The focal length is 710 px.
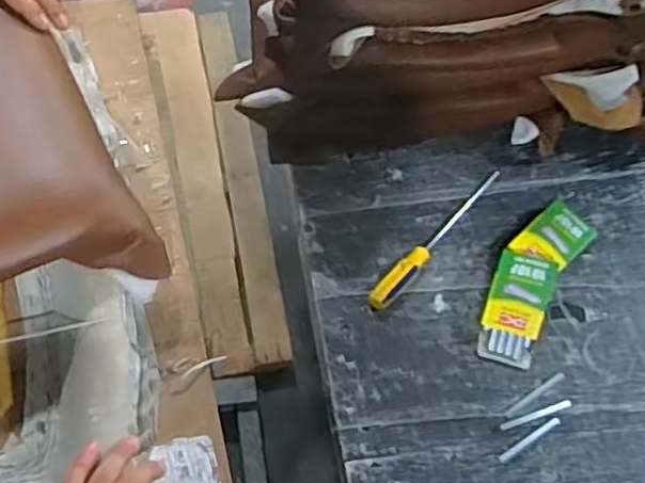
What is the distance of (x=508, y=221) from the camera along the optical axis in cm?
109.3

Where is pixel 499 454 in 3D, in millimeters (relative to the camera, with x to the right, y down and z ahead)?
(231, 289, 991)

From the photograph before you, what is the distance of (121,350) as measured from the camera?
617 mm

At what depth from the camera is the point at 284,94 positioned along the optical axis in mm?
990

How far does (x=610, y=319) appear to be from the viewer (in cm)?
107.4

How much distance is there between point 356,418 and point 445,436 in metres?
0.121

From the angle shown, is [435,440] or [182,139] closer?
[435,440]

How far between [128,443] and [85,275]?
0.154 metres

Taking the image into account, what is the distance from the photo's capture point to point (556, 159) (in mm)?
1146

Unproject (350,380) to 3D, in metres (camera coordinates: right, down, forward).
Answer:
(0.035, 0.192, 0.987)

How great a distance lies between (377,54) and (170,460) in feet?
1.895

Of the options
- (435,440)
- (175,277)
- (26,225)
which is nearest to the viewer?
(26,225)

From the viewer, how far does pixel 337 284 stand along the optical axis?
103.5cm

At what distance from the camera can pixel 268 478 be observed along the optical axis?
62.43 inches

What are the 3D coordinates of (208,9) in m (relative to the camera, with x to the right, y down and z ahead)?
(-0.337, -0.672, 2.081)

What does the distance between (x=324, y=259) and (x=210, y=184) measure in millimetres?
783

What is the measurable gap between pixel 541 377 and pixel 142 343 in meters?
0.600

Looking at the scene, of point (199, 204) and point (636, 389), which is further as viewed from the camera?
point (199, 204)

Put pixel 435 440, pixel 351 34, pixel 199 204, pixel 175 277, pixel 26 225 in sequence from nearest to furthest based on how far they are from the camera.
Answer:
1. pixel 26 225
2. pixel 175 277
3. pixel 351 34
4. pixel 435 440
5. pixel 199 204

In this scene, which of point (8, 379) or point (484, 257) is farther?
point (484, 257)

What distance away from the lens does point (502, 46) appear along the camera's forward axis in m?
0.980

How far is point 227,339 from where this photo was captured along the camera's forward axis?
5.429ft

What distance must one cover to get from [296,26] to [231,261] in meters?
0.894
